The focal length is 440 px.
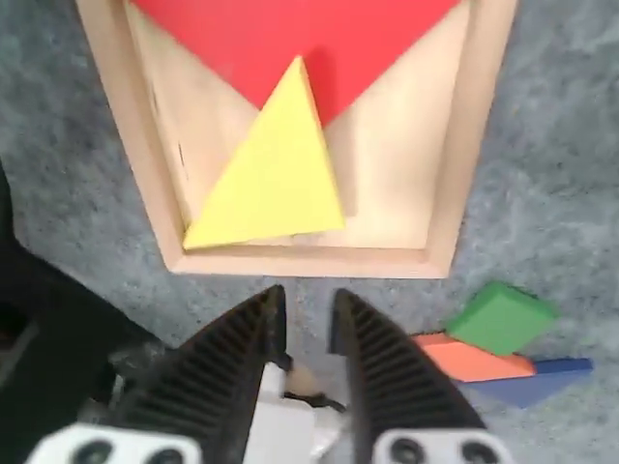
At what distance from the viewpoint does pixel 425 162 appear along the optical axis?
0.544 ft

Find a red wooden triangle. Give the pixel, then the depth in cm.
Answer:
(290,38), 13.5 cm

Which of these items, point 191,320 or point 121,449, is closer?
point 121,449

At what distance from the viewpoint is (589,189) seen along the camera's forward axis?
0.561 ft

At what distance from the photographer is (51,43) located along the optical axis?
14.5cm

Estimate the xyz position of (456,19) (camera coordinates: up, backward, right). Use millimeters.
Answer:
(62, -133, 45)

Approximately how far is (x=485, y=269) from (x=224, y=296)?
0.12 meters

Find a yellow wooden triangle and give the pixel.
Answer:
(276, 183)

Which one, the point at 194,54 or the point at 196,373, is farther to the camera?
the point at 194,54

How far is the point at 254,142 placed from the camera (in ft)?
0.51

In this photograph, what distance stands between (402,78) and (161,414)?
122 millimetres

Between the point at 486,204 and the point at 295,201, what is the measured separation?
0.08 m

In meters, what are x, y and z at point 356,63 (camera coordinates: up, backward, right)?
(0.052, -0.138, 0.016)

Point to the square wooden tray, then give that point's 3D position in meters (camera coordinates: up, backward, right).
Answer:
(464,175), at (0.019, -0.163, 0.059)

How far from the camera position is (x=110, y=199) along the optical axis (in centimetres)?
18.6

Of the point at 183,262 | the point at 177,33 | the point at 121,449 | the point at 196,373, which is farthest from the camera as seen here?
the point at 183,262

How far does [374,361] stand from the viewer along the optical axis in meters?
0.10

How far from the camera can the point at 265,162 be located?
15.9 centimetres

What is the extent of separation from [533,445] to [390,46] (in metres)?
0.30

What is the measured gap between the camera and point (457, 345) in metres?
0.22
